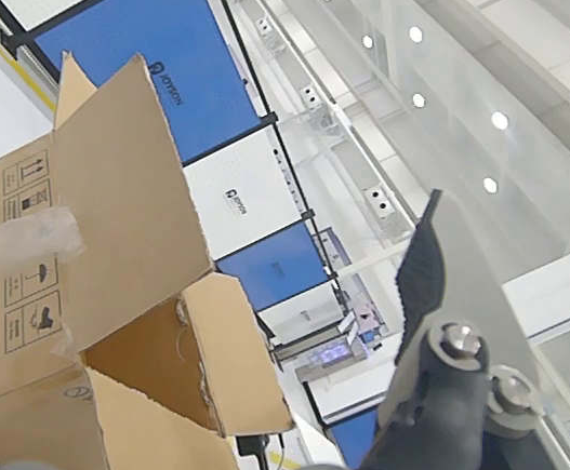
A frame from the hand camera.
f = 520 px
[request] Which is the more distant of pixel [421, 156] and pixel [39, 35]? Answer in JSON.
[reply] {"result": "pixel [421, 156]"}
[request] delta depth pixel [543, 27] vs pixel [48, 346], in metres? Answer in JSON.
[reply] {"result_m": 5.48}
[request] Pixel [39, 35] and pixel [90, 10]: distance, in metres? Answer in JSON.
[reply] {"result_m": 0.31}
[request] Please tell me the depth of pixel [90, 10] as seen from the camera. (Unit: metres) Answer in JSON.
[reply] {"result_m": 2.44}
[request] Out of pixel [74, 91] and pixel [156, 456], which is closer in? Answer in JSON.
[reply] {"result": "pixel [156, 456]"}
